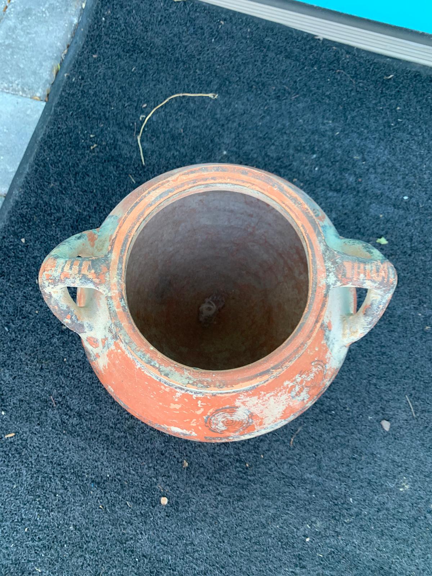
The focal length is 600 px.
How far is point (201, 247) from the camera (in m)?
0.70
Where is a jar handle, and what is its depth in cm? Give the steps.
Pixel: (76, 275)
Edge pixels: (70, 328), (77, 234)
Size in the image = sqrt((77 - 70)**2 + (328 - 234)**2) = 94 px
True size ~ 8.2 cm
Distance from the camera = focal length * true size / size in the image = 600 * 8.2 / 94 = 52.3 cm
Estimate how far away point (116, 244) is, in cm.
52.7
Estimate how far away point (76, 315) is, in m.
0.54
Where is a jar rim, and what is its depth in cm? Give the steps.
Pixel: (199, 185)
Edge pixels: (203, 392), (230, 164)
Size in the image = sqrt((230 - 203)**2 + (392 - 164)**2) = 230 px
True size ~ 20.1 cm
Distance from the camera = focal length * true size / size in the image = 600 * 20.1 / 230 = 52.4 cm
